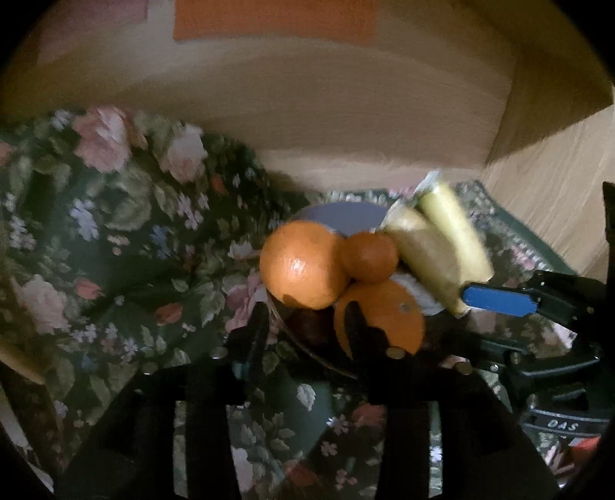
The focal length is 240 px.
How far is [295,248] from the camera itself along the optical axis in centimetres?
14.6

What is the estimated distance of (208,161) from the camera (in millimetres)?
176

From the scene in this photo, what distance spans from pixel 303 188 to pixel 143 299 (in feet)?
0.725

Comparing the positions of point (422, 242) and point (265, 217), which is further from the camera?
point (265, 217)

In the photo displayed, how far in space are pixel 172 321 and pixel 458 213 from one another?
9.70 inches

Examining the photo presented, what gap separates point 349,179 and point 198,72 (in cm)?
22.9

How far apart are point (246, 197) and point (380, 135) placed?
191mm

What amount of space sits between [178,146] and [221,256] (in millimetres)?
106

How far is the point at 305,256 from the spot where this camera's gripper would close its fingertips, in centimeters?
3.3

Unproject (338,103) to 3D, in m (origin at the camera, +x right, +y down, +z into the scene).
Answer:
(0.035, -0.164, 0.231)

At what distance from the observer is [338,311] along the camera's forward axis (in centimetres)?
14.0

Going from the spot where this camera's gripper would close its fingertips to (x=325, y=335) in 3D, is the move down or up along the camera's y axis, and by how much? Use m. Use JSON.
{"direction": "down", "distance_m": 0.025}

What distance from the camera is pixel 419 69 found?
21.2cm

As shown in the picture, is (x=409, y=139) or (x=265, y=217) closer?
(x=265, y=217)

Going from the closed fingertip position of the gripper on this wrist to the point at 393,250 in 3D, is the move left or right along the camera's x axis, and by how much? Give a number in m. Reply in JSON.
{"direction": "right", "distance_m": 0.051}

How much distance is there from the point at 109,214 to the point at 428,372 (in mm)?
194

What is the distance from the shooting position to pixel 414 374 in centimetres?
6.8

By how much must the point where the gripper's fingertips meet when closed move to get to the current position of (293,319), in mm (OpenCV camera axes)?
(-9, 15, 30)

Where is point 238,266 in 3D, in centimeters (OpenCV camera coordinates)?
(-6.1, 1.6, 20.2)

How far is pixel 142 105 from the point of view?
161 millimetres

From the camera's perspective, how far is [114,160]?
0.347 ft

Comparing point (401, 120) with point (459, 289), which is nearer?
point (459, 289)

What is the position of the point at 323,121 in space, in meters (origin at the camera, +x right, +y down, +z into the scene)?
(0.019, -0.145, 0.244)

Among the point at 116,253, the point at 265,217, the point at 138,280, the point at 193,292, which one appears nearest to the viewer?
the point at 116,253

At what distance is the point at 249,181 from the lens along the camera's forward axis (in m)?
0.233

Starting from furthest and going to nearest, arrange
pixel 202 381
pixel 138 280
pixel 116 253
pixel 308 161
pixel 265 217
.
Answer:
1. pixel 308 161
2. pixel 265 217
3. pixel 138 280
4. pixel 116 253
5. pixel 202 381

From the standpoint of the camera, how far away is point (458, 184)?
1.196ft
